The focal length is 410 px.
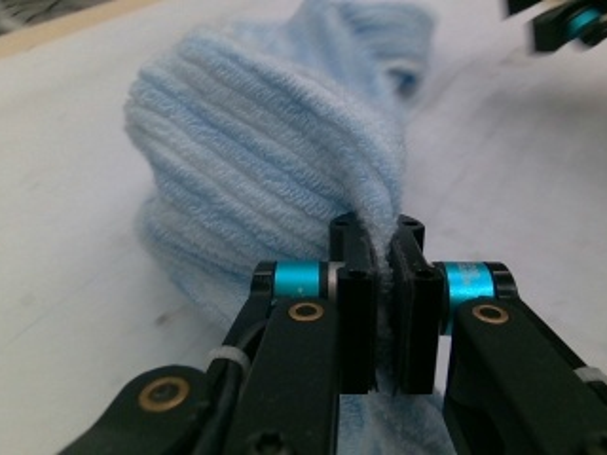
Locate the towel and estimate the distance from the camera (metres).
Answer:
(272,162), 0.123 metres

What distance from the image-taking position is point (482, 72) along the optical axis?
0.339m

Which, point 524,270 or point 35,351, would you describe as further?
point 524,270

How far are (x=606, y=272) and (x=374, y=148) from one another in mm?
171

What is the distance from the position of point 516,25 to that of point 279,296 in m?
0.463

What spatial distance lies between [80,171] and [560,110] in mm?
335

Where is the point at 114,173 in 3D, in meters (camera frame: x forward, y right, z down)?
(0.231, -0.103, -0.030)

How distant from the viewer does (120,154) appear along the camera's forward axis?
0.241 meters

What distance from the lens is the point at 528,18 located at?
0.425m

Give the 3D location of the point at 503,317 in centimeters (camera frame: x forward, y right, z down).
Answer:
(6.9, 3.5, 1.6)

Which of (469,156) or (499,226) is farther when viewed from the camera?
(469,156)

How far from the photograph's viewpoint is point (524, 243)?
0.689 feet

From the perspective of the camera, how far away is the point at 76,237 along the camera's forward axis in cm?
20.0

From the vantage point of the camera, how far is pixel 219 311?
0.493 ft

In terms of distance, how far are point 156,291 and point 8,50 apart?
256mm

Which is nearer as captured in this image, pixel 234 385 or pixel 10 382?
pixel 234 385

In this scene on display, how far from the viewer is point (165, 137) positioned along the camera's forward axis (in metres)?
0.128

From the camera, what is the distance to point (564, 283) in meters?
0.194
